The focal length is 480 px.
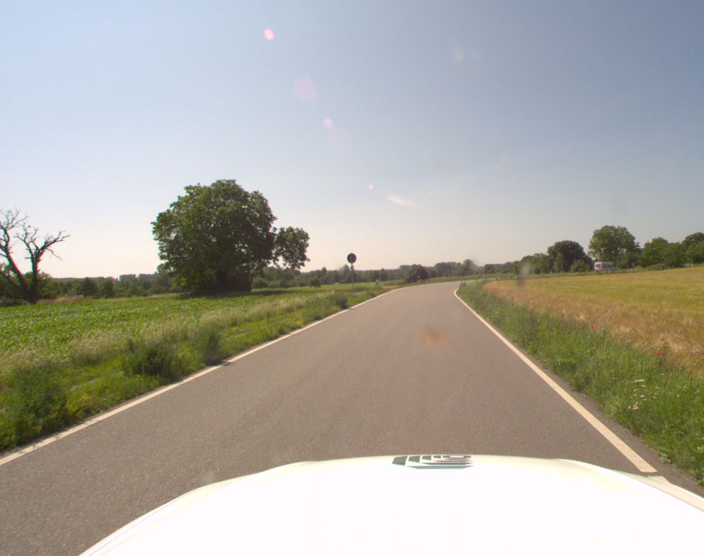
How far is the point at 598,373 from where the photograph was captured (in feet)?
19.3

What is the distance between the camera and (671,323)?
902 cm

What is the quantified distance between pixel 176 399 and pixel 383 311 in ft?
45.5

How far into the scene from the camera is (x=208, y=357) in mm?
9221

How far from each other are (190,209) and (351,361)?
54834 mm

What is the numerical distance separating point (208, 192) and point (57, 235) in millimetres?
18878

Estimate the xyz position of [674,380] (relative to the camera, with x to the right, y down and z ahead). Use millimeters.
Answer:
(3136, 985, 4265)

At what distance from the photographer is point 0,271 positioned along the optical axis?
71810mm

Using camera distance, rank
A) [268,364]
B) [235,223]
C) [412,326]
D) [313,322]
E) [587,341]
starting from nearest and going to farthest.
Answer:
[587,341], [268,364], [412,326], [313,322], [235,223]

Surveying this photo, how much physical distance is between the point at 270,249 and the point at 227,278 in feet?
21.0

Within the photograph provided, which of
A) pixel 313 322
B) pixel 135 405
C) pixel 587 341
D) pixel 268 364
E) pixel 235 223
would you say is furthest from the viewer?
pixel 235 223

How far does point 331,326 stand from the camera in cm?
1484

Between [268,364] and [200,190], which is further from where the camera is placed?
[200,190]

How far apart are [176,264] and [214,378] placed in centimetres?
5908

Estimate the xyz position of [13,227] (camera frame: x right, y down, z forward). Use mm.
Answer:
(-38625, -5809, 62903)

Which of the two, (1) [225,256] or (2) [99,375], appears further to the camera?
(1) [225,256]

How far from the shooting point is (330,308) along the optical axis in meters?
19.9

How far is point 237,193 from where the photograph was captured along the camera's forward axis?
63.4 meters

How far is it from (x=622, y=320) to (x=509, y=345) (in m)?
2.60

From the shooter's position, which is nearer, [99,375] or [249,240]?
[99,375]

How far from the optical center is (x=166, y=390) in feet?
23.7

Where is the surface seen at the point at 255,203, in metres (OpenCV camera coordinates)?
(-11.85, -9.50, 64.40)

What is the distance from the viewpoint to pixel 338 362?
8687 millimetres
